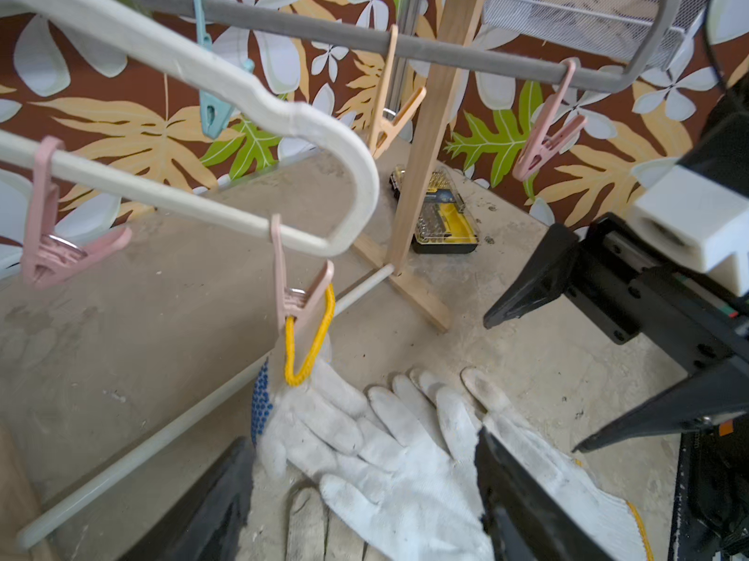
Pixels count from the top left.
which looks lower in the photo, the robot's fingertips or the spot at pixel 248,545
The spot at pixel 248,545 is lower in the photo.

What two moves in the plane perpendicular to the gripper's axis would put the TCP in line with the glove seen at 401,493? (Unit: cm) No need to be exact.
It's 3cm to the right and 20cm down.

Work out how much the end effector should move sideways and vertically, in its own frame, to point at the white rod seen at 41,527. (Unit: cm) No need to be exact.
Move 24cm to the left and 17cm down.

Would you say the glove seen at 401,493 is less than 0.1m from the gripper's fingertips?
no

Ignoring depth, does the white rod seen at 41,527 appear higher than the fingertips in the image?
No.

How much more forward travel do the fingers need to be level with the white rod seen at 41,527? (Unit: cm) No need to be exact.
Something like 7cm.

